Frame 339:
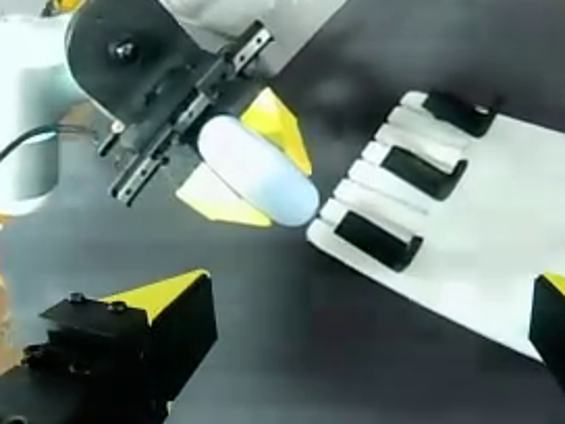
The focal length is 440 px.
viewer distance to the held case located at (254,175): 0.169 meters
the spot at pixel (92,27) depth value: 0.215 meters
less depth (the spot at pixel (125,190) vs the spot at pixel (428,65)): The spot at pixel (125,190)
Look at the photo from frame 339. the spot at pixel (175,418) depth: 0.328 meters
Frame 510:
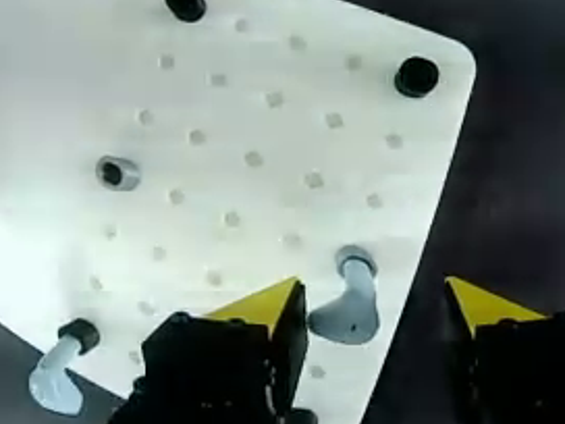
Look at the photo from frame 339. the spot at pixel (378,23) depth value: 0.447 meters
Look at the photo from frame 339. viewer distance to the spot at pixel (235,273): 0.370 meters
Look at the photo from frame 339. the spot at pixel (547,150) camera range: 0.274 meters
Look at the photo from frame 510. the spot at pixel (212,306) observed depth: 0.143 meters
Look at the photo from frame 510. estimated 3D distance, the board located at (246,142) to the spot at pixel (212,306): 0.055 meters
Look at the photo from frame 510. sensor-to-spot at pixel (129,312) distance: 0.145 meters
